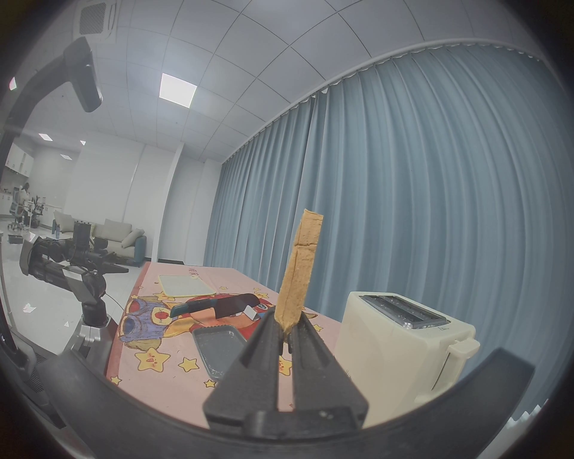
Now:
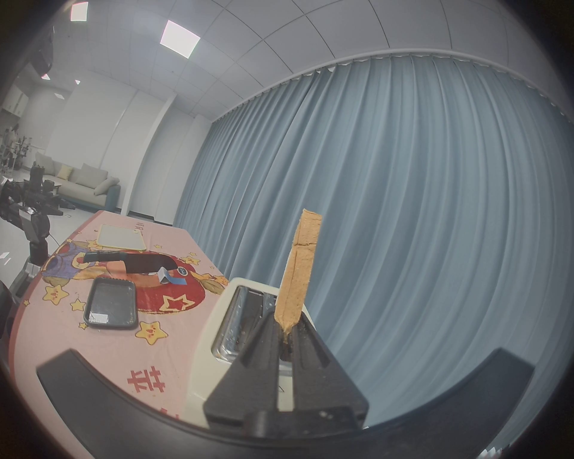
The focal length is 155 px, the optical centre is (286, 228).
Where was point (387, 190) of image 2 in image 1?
[413, 191]
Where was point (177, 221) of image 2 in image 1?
[207, 262]
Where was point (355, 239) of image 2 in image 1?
[398, 242]
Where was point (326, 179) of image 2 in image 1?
[355, 195]
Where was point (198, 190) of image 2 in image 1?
[225, 229]
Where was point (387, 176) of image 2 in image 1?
[409, 178]
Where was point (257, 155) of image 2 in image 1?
[279, 186]
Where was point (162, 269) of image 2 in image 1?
[249, 307]
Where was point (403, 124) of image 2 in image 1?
[408, 128]
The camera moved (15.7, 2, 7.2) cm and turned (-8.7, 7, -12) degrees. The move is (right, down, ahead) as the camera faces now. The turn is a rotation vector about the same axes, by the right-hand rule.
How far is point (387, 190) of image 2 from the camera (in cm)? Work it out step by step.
In image 1: (413, 191)
Lens distortion: too large to triangulate
Depth by eye ≈ 71.6 cm
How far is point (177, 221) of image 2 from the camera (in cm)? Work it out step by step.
In image 1: (207, 262)
Lens distortion: too large to triangulate
Depth by eye ≈ 303.8 cm
